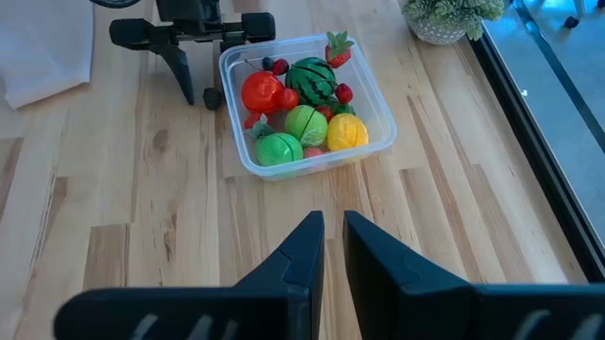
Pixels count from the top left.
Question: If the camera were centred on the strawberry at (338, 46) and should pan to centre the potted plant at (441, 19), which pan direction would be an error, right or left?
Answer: left

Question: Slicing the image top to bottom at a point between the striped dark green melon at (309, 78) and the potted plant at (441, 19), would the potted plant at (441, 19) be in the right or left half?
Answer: right

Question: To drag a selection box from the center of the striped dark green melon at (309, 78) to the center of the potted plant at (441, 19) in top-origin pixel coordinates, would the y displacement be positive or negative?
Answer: negative

